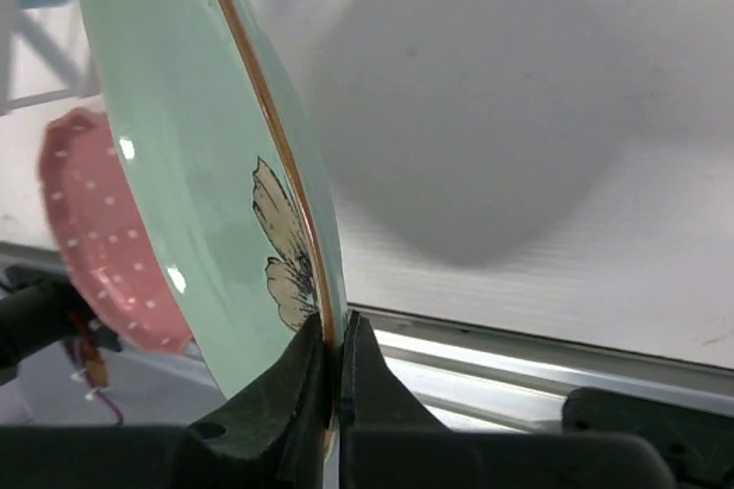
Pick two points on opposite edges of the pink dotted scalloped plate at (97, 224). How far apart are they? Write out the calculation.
Real size: about 19.2 cm
Edge pixels: (57, 119), (148, 349)
Apparent size = sqrt((148 - 57)^2 + (349 - 119)^2) = 247 px
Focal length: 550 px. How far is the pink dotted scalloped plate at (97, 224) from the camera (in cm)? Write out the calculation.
Distance from the camera = focal length * real size / apparent size = 550 * 19.2 / 247 = 42.8 cm
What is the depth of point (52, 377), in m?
0.69
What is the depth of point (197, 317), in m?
0.23
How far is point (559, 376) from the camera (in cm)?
26.9
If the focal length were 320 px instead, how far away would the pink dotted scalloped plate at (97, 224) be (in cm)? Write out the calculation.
Distance from the camera = focal length * real size / apparent size = 320 * 19.2 / 247 = 24.9 cm
